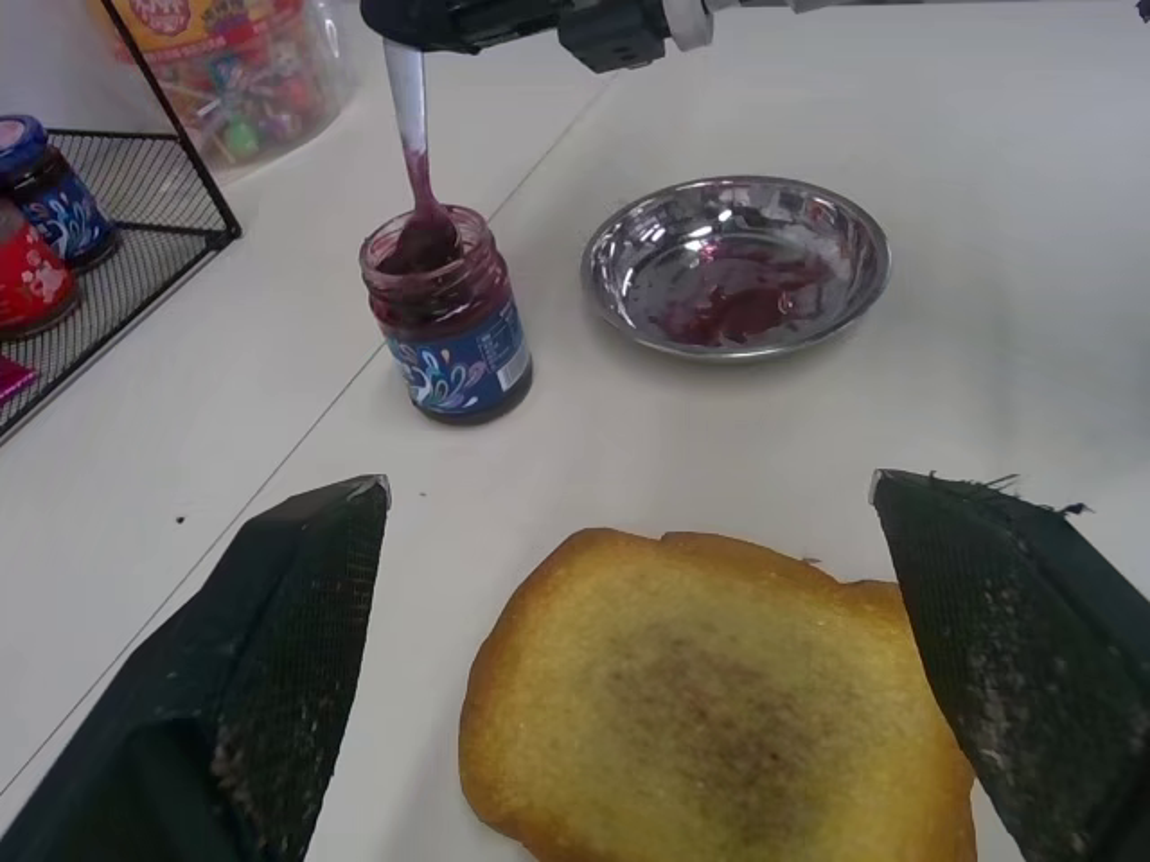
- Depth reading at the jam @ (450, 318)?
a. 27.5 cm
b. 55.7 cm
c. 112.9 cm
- a. 27.5 cm
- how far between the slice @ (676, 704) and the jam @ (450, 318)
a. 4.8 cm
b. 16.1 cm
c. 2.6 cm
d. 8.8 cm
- b. 16.1 cm
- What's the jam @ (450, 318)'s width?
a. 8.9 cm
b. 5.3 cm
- b. 5.3 cm
